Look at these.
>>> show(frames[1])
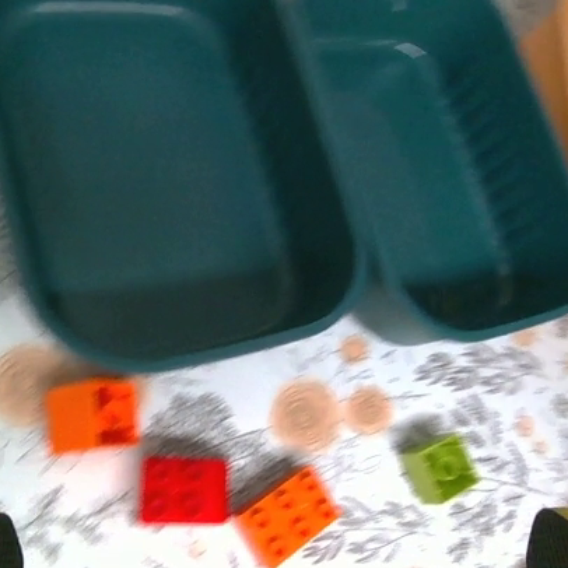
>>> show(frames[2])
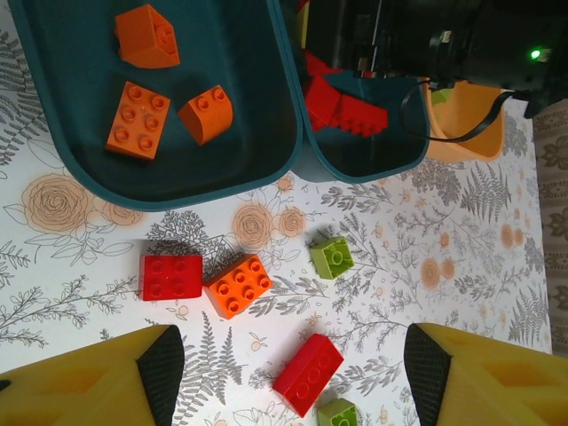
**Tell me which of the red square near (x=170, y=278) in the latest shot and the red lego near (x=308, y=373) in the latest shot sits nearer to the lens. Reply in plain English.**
The red square is nearer.

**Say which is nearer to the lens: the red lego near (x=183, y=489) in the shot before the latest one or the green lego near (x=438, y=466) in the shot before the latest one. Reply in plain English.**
The red lego is the nearer one.

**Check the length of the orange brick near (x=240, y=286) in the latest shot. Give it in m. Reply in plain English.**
It's 0.049 meters long.

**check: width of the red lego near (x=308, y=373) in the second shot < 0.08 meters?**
yes

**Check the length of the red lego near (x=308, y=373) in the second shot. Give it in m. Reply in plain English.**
Somewhere around 0.064 meters.

